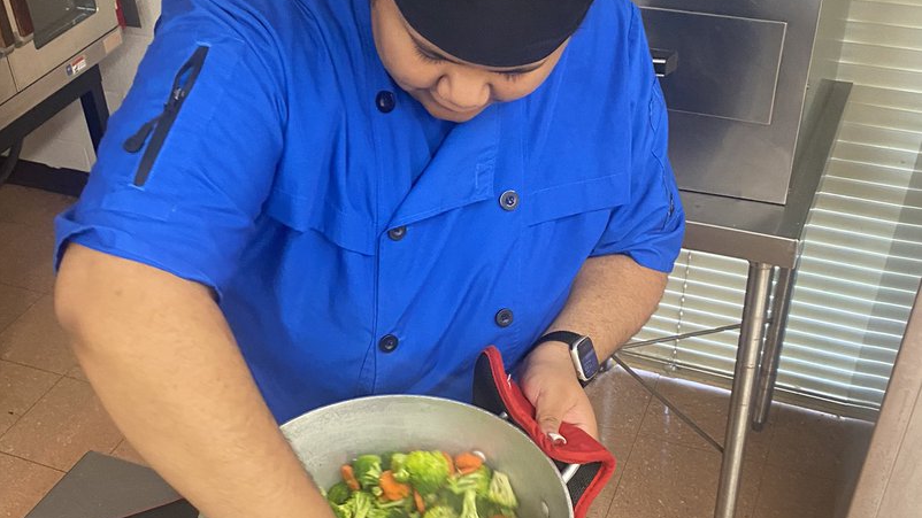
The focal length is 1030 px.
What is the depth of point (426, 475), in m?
0.798
